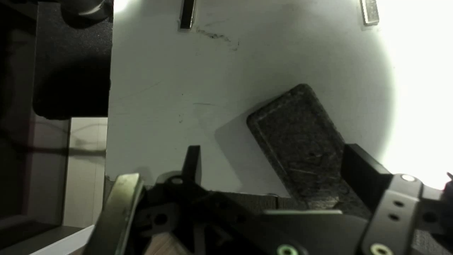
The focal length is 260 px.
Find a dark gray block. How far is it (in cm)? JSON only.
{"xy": [297, 142], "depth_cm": 17.6}
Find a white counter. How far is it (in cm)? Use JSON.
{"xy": [152, 127], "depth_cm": 22.3}
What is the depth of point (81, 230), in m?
1.25
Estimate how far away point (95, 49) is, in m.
0.29
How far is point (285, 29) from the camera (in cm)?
20.7
